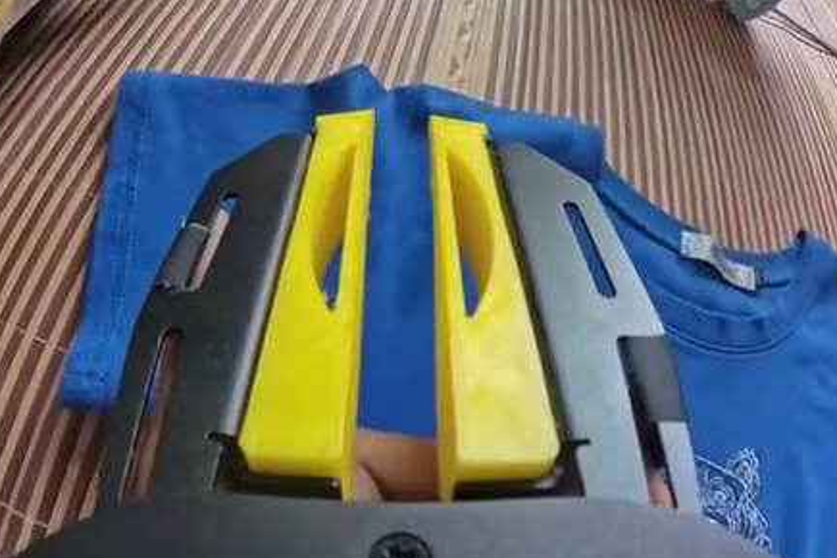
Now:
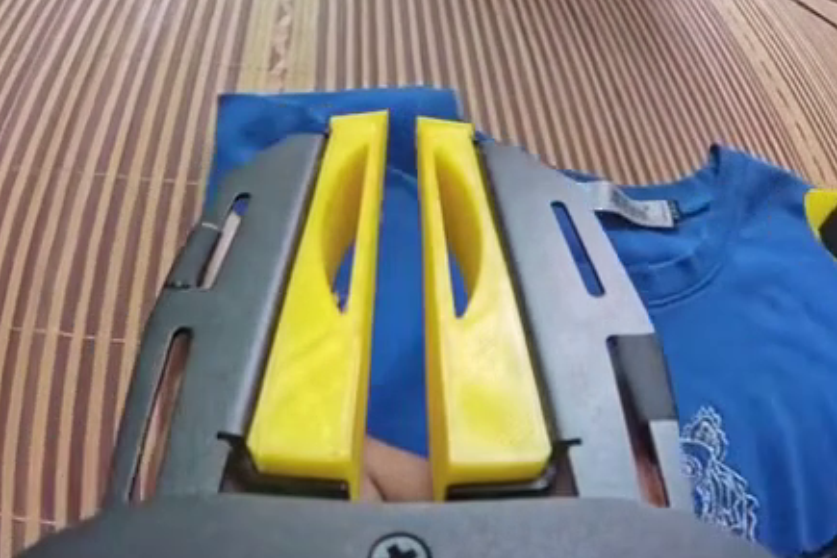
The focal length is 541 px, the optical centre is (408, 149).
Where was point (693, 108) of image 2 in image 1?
[790, 195]
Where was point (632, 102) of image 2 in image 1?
[739, 176]
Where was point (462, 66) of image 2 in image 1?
[605, 112]
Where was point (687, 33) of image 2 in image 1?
[797, 126]
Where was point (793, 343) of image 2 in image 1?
[833, 417]
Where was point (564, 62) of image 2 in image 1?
[689, 128]
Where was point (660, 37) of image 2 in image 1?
[773, 125]
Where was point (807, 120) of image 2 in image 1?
out of view
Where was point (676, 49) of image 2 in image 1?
[785, 138]
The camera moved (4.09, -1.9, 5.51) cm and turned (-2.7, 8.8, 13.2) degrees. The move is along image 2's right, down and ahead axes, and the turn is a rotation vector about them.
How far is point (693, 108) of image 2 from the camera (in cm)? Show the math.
Match in image 1: (790, 195)
Lens distortion: too large to triangulate
Estimated depth ≈ 41.5 cm
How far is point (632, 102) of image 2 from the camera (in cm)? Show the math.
Match in image 1: (739, 176)
Lens distortion: too large to triangulate
Estimated depth ≈ 39.6 cm
